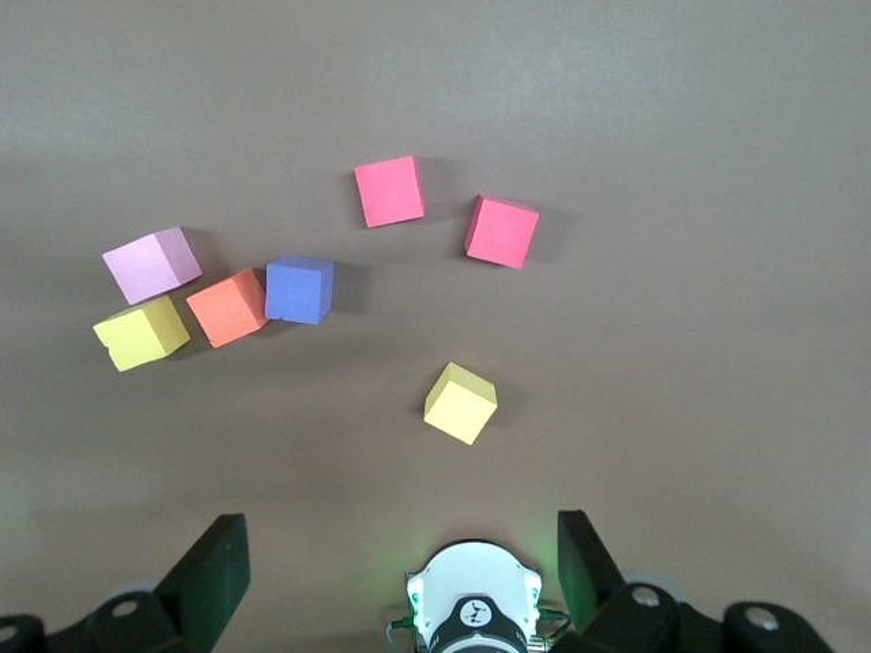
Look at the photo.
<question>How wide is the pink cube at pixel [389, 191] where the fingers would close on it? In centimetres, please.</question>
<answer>around 6.0 cm</answer>
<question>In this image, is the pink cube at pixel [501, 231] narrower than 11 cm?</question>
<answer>yes</answer>
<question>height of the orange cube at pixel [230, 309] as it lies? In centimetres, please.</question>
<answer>around 5.7 cm</answer>
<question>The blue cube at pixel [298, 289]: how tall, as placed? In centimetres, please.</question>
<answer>around 5.9 cm</answer>
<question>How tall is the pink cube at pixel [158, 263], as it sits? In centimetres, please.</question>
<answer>around 5.8 cm</answer>
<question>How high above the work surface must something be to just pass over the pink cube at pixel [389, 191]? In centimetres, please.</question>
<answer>around 5.9 cm</answer>
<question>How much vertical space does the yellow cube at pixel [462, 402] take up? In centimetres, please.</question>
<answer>around 5.8 cm</answer>
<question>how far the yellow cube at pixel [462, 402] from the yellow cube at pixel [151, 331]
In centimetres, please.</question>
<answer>around 35.1 cm</answer>
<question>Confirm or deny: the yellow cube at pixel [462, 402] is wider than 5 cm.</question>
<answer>yes</answer>
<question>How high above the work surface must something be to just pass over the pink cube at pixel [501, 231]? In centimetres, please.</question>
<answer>around 5.8 cm</answer>
